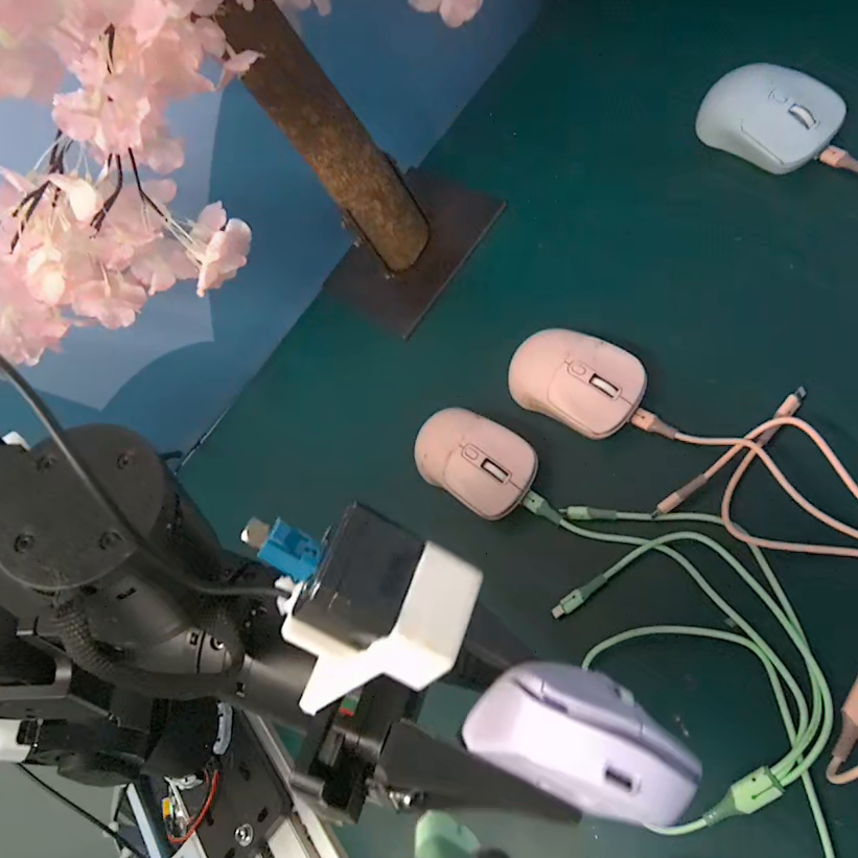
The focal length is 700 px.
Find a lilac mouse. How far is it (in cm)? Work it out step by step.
Pixel: (582, 735)
Edge pixels: (487, 688), (694, 795)
Span in the image = sqrt((694 - 487)^2 + (795 - 688)^2) = 233 px
Real span ≈ 6.6 cm
Depth = focal length * real span / span in the image = 700 * 6.6 / 233 = 19.8 cm
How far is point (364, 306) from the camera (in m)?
0.67
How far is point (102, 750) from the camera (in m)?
0.44
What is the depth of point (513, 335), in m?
0.57
